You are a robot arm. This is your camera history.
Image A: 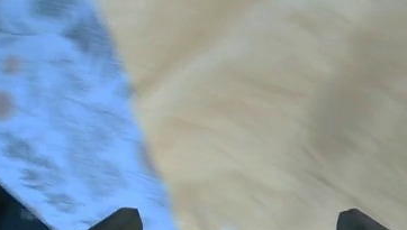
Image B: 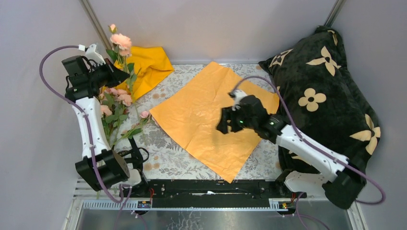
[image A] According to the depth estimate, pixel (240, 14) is 13.6 in from the camera.
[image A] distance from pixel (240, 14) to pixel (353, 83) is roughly 3.7 in
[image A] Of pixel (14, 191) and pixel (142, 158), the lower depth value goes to pixel (142, 158).
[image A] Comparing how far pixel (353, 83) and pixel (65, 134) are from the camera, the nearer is pixel (353, 83).
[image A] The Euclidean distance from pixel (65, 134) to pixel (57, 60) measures 2.5 in.
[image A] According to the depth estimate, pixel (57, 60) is 16.7 in from the camera.
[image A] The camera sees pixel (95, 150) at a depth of 15.8 in.
